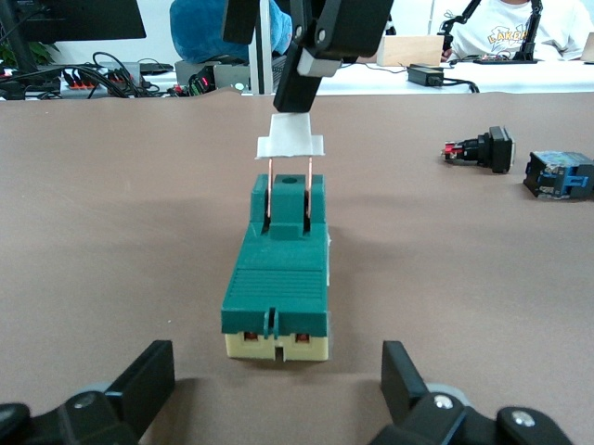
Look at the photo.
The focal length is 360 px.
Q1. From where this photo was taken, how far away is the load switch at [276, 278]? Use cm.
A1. About 15.9 centimetres

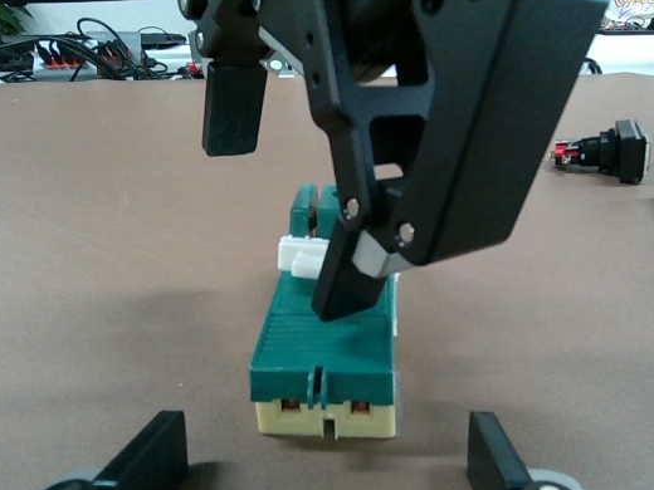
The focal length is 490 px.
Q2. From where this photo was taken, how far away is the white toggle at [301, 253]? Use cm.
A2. About 17.4 centimetres

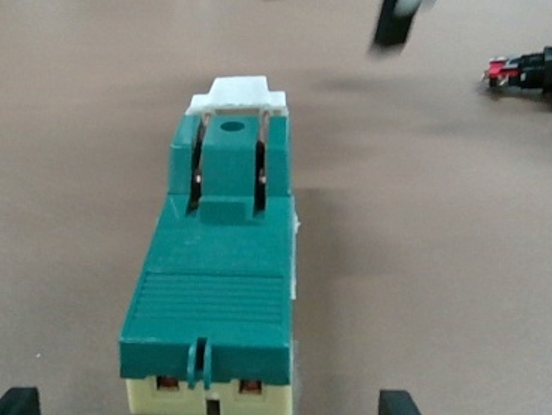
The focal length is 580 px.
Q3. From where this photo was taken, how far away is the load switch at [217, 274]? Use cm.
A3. About 16.3 centimetres

